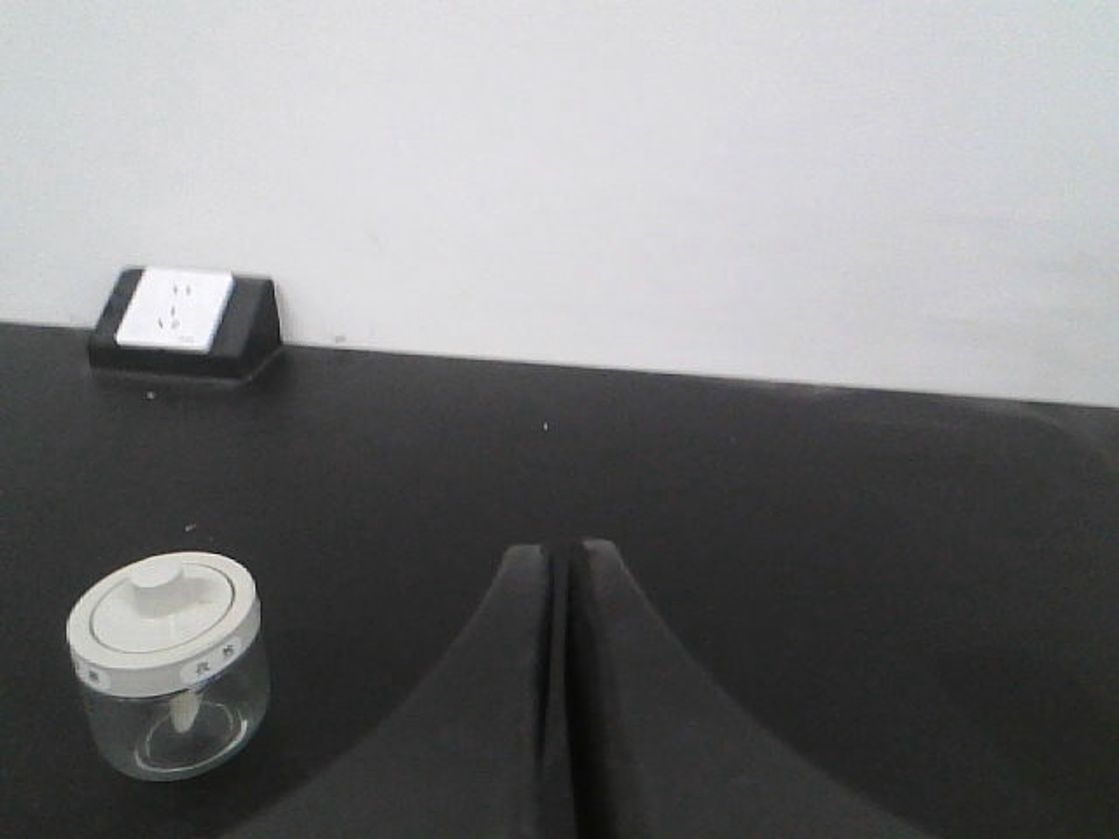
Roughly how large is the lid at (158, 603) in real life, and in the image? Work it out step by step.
Real span ≈ 6.0 cm
Edges: (148, 557), (179, 688)
Span in pixels = sqrt((179 - 148)^2 + (688 - 557)^2) = 135 px
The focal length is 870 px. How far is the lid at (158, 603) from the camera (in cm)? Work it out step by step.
Depth = focal length * real span / span in pixels = 870 * 6.0 / 135 = 38.7 cm
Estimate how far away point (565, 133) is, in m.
0.744
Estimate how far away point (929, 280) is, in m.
0.779
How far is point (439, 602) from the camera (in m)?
0.523
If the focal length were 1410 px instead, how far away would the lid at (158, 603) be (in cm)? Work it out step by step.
Depth = focal length * real span / span in pixels = 1410 * 6.0 / 135 = 62.7 cm
